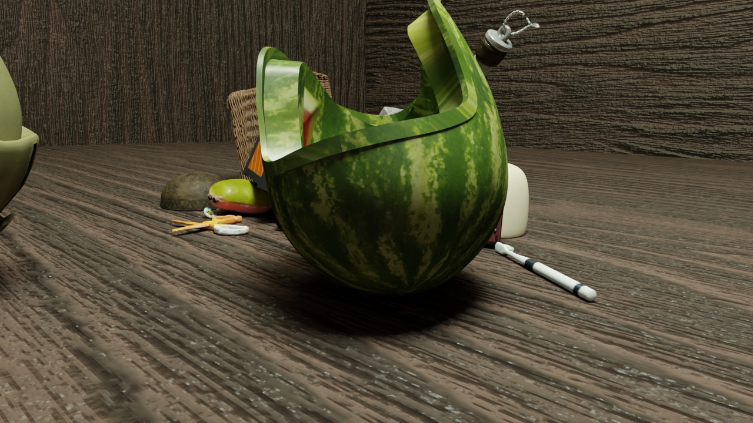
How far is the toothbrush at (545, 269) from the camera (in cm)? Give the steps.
Edges: (494, 245), (595, 298)
True span across the line of sight ≈ 12.2 cm
Span in pixels = √((595 - 494)² + (298 - 245)²) = 114 px
Focal length ≈ 540 px
Distance = focal length × true span / span in pixels = 540 × 12.2 / 114 = 57.8 cm
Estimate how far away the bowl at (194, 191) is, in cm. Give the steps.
Edges: (160, 206), (220, 179)
True span across the line of sight ≈ 11.5 cm
Span in pixels = √((220 - 160)² + (206 - 179)²) = 66 px
Distance = focal length × true span / span in pixels = 540 × 11.5 / 66 = 94.1 cm
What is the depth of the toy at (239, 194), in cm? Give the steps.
Edges: (207, 194), (272, 204)
True span across the line of sight ≈ 10.4 cm
Span in pixels = √((272 - 207)² + (204 - 194)²) = 66 px
Distance = focal length × true span / span in pixels = 540 × 10.4 / 66 = 85.1 cm
